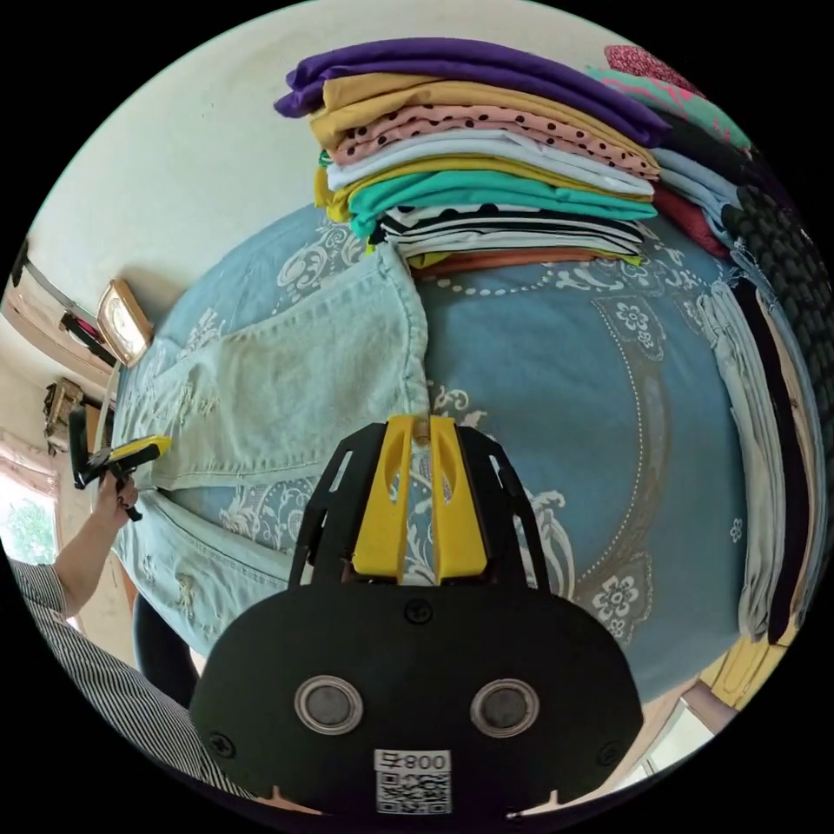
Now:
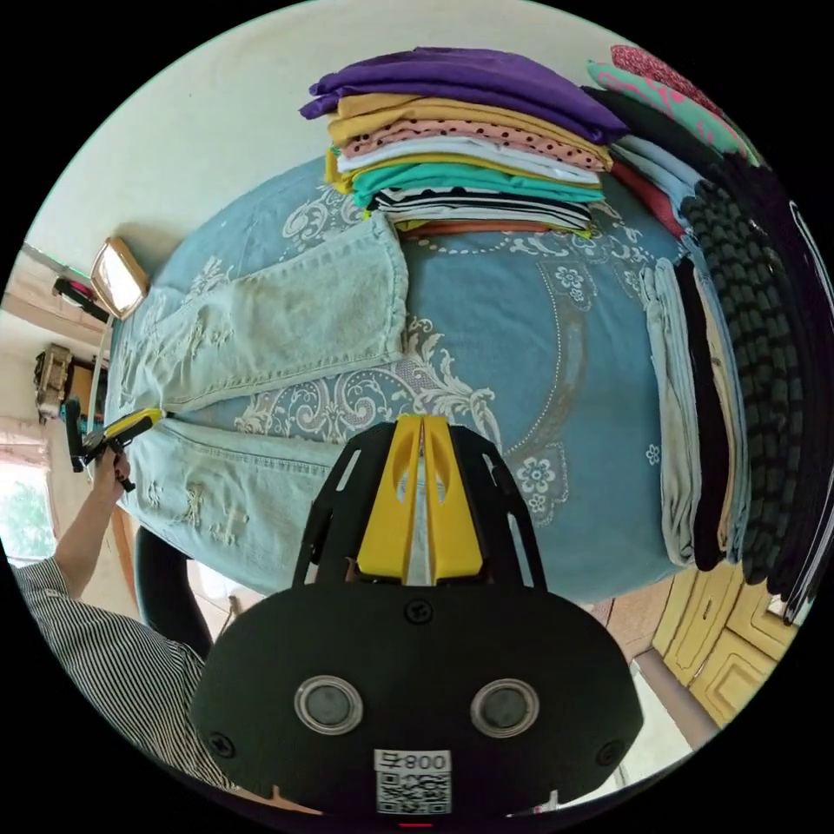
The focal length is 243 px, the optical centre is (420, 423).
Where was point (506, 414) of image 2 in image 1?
[581, 525]
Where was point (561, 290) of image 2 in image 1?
[628, 335]
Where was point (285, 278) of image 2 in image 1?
[275, 336]
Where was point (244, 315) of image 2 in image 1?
[228, 382]
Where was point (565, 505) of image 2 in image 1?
[646, 622]
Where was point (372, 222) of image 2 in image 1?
[377, 257]
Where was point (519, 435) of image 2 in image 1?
[599, 551]
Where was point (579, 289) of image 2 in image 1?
[646, 332]
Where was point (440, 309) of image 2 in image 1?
[478, 374]
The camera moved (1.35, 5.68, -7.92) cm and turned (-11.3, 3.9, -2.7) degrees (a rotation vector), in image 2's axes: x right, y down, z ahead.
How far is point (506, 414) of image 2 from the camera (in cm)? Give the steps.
Same point in image 1: (581, 525)
Lens distortion: too large to triangulate
Depth ≈ 24.0 cm
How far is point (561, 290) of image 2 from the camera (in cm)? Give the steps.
Same point in image 1: (628, 335)
Lens distortion: too large to triangulate
Depth ≈ 24.2 cm
